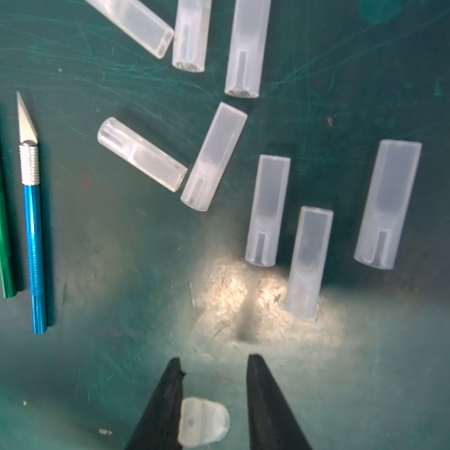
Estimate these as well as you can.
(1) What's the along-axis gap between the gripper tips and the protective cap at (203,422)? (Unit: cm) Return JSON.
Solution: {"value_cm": 3.0}
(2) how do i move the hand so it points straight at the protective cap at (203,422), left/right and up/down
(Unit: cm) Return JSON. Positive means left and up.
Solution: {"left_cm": 0.4, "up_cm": -7.9}
